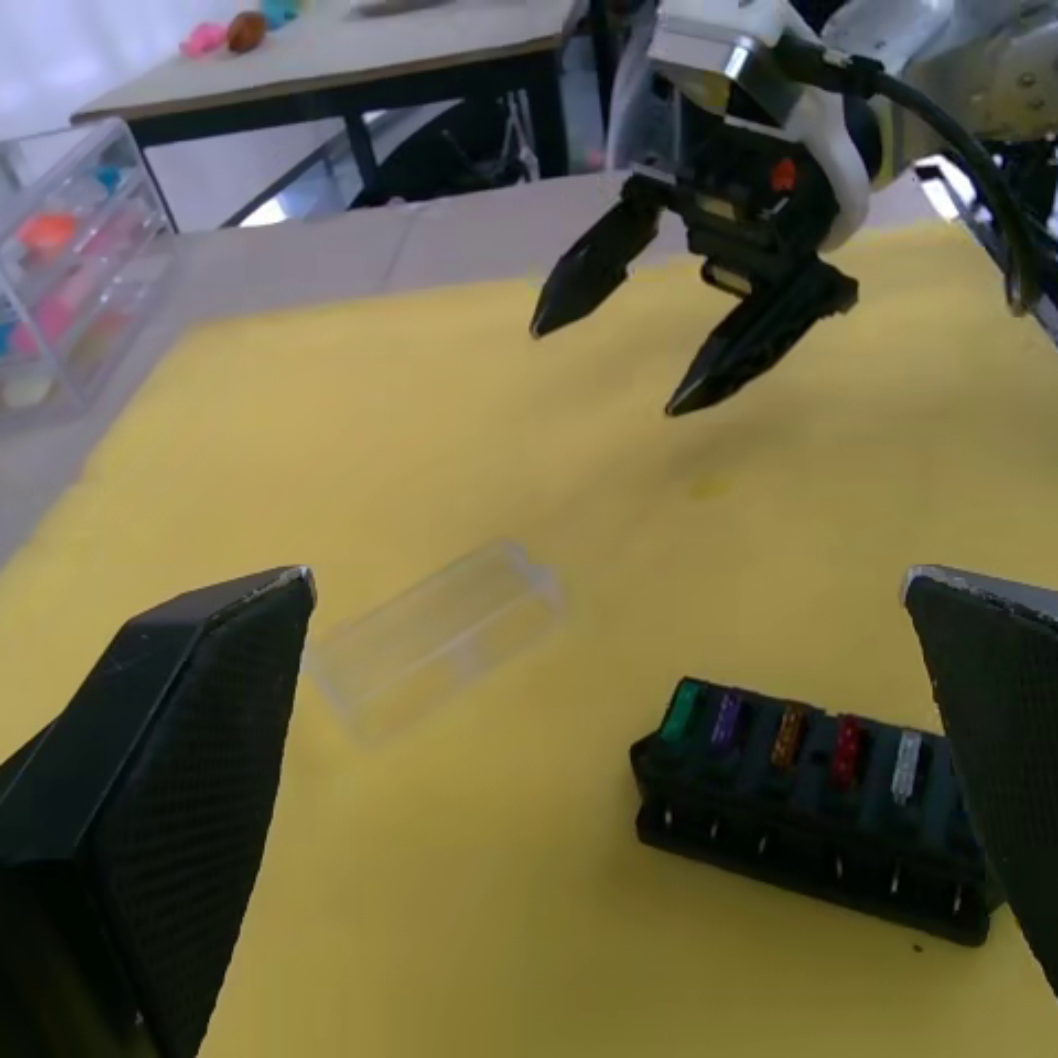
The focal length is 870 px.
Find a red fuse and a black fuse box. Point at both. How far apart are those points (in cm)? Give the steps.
Red fuse: at (847, 732), depth ≈ 23.1 cm
Black fuse box: at (794, 794), depth ≈ 22.4 cm
Difference across the image ≈ 2.2 cm
Depth difference = 23.1 − 22.4 = 0.7 cm
Distance = √(difference across the image² + depth difference²) = √(2.2² + 0.7²) = 2.3 cm
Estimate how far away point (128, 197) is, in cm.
66.6
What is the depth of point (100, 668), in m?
0.07
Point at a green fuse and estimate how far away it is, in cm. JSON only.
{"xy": [682, 710], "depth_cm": 24.8}
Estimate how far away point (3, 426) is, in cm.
55.9
